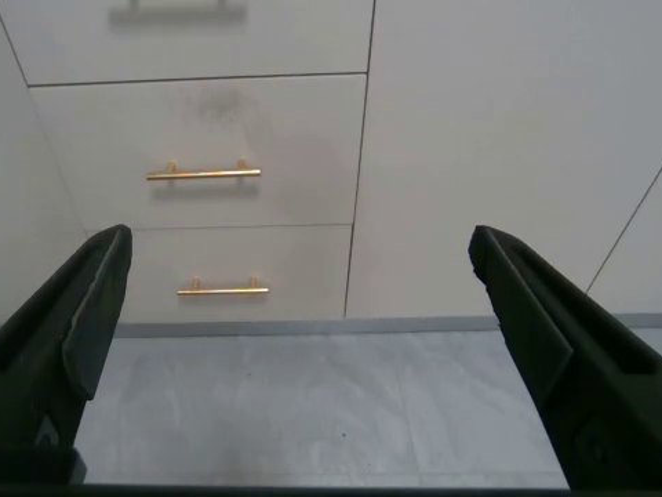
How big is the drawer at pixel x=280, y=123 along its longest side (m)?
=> 0.407 m.
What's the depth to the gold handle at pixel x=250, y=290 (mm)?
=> 773 mm.
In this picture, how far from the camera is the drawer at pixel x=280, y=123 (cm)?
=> 57.9 cm.
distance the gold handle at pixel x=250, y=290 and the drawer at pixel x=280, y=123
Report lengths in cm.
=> 30.7 cm.
